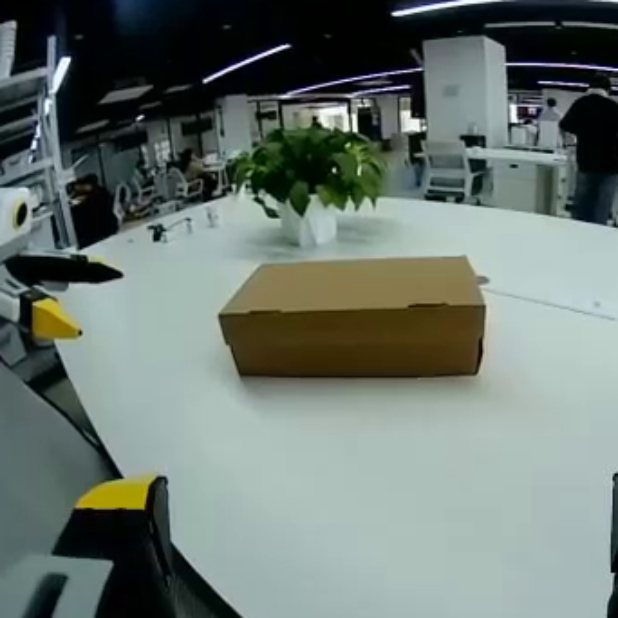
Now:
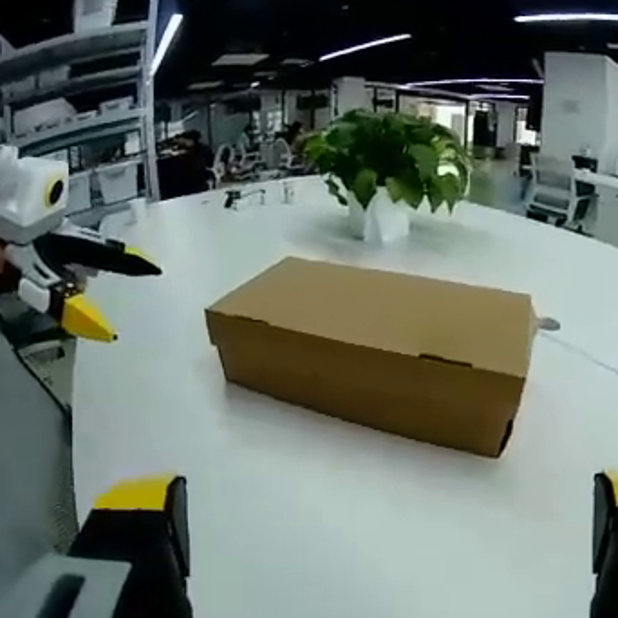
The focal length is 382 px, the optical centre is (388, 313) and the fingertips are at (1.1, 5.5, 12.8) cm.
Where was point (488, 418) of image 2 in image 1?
[463, 344]
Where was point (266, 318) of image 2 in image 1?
[277, 308]
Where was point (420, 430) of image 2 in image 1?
[411, 369]
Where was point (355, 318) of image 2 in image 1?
[347, 294]
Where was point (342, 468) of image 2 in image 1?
[349, 414]
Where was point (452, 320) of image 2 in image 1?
[418, 282]
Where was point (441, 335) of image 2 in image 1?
[413, 291]
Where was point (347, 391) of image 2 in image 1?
[351, 350]
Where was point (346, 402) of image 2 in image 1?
[342, 363]
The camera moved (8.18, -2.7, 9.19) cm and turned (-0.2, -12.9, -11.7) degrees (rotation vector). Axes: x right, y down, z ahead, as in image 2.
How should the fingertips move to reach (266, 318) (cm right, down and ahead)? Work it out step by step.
Match in image 1: (277, 308)
Lens distortion: small
Corrected for the turn = (277, 308) rotated by (0.2, 12.9, 11.7) degrees = (369, 294)
Parallax in x = 369 − 266 = 103 px
Pixels from centre = 369 − 388 = -19 px
Depth = (focal length × move right − pixels from centre × move ahead) ÷ parallax = (382 × 8.18 − (-19) × 9.19) ÷ 103 = (3124.76 − (-174.61)) ÷ 103 = 3299.37 ÷ 103 = 32.0 cm
Right of the camera ≈ -10.6 cm
Down from the camera ≈ 0.5 cm
Offset = (right, down, depth) − fingertips = (-10.6, 0.5, 32.0) − (1.1, 5.5, 12.8) = (-11.7, -5.0, 19.2) cm
Would closing now pinch that exact spot? no
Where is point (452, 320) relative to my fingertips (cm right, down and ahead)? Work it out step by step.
Match in image 1: (418, 282)
Lens distortion: small
Corrected for the turn = (418, 282) rotated by (0.2, 12.9, 11.7) degrees = (513, 295)
Parallax in x = 513 − 452 = 61 px
Pixels from centre = 513 − 388 = 125 px
Depth = (focal length × move right − pixels from centre × move ahead) ÷ parallax = (382 × 8.18 − 125 × 9.19) ÷ 61 = (3124.76 − 1148.75) ÷ 61 = 1976.01 ÷ 61 = 32.4 cm
Right of the camera = (x − centre x) × depth ÷ focal length = (452 − 388) × 32.4 ÷ 382 = 5.4 cm
Down from the camera = (y − centre y) × depth ÷ focal length = (320 − 313) × 32.4 ÷ 382 = 0.6 cm
Offset = (right, down, depth) − fingertips = (5.4, 0.6, 32.4) − (1.1, 5.5, 12.8) = (4.3, -4.9, 19.6) cm
Would closing now pinch that exact spot? no
